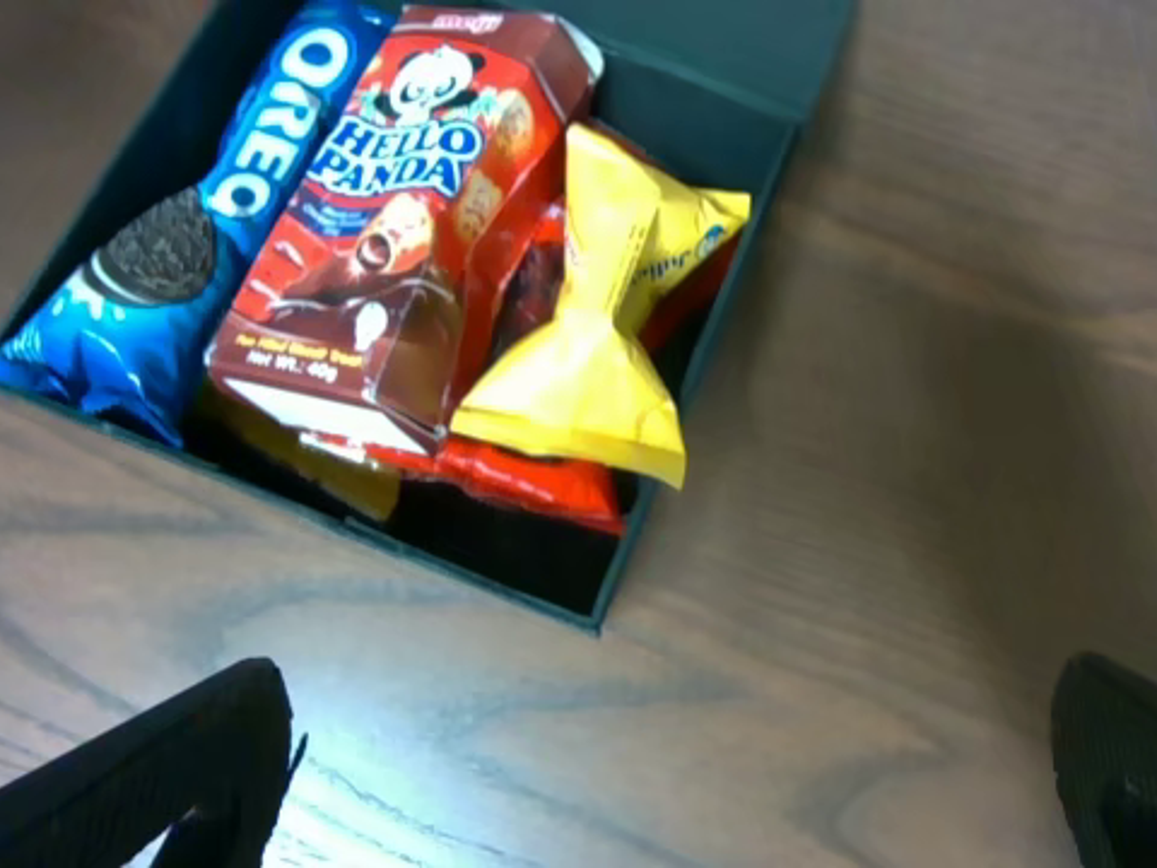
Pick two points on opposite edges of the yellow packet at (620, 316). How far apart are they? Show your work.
Actual size ≈ 9.0 cm
Endpoints: (564, 457), (674, 182)
Size in the image = √((674 - 564)² + (457 - 182)²) = 296 px
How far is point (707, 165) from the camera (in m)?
0.296
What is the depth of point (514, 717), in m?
0.287
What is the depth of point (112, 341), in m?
0.214
